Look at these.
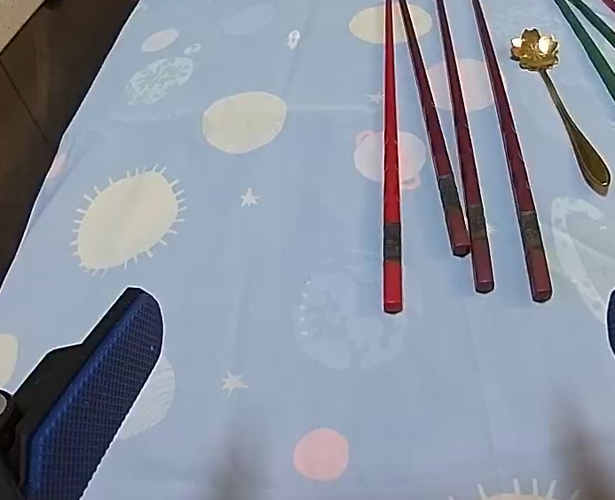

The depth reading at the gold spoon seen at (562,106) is 25.0 cm.
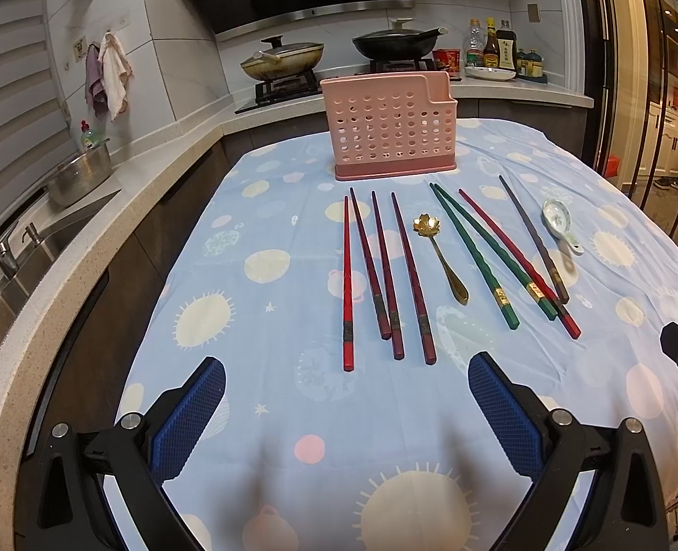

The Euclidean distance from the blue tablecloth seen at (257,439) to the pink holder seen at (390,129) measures 38.1 cm.
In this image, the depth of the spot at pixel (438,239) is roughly 28.7 cm.
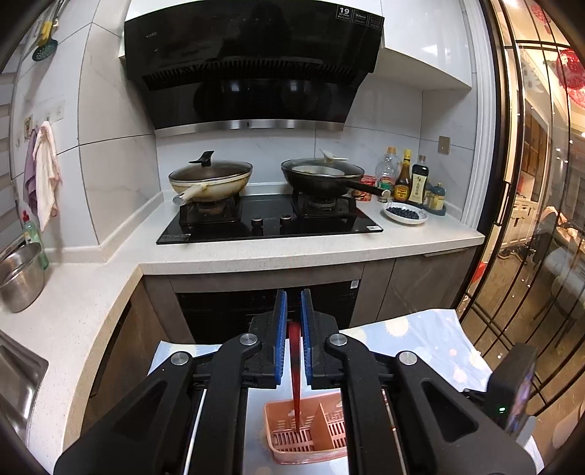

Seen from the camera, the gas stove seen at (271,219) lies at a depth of 79.4 cm.
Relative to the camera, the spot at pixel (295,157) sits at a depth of 105.2 cm.
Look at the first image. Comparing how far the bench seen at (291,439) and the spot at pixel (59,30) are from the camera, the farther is the spot at pixel (59,30).
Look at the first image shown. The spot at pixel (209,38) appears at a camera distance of 36.7 cm.
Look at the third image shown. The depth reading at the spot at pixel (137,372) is 40.7 cm.
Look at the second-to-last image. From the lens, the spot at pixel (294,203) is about 38.9 cm away.
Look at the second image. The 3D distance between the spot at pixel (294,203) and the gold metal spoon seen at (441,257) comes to 21.3 cm.
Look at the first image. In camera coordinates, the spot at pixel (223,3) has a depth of 39.9 cm.
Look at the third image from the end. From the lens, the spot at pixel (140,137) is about 31.5 cm away.
